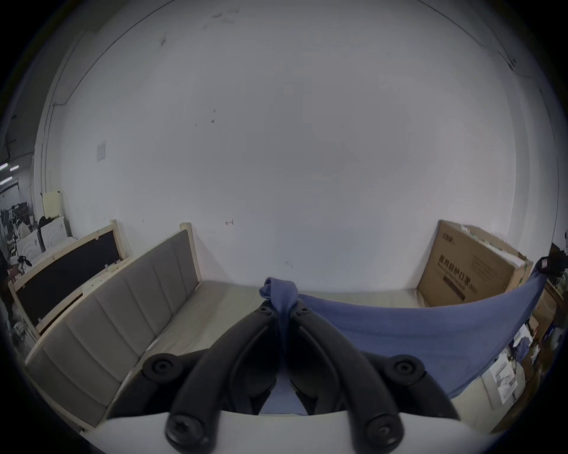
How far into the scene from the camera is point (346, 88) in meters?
0.583

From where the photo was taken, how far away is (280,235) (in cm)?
86.6

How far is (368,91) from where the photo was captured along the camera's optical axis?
0.570 m

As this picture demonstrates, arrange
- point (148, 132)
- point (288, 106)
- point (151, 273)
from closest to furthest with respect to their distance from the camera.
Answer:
point (151, 273), point (288, 106), point (148, 132)

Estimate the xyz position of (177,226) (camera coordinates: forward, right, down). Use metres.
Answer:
(0.918, -0.667, -0.008)

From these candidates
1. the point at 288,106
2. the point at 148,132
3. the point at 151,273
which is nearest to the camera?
the point at 151,273

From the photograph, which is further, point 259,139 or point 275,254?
point 275,254

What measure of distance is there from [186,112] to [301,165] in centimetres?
71.9

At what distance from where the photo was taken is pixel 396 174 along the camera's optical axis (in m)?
0.694

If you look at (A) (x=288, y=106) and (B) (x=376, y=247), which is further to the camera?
(B) (x=376, y=247)

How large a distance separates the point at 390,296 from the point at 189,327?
3.710 ft

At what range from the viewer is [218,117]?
0.696 m

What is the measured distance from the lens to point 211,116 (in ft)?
2.285

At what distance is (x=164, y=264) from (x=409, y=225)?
1.281 m

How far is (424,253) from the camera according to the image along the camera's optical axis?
808 millimetres

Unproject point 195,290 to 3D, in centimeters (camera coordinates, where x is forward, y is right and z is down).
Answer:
(88.8, -53.7, 38.1)

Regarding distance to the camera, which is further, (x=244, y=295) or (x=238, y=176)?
(x=244, y=295)

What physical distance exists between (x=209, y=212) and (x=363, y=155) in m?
0.842

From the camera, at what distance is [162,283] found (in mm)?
625

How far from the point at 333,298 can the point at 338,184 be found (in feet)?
2.039

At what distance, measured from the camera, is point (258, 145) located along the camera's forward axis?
2.400ft

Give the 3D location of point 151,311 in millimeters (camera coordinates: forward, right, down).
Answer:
(526, -580, 366)

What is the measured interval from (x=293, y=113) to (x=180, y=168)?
67.8cm
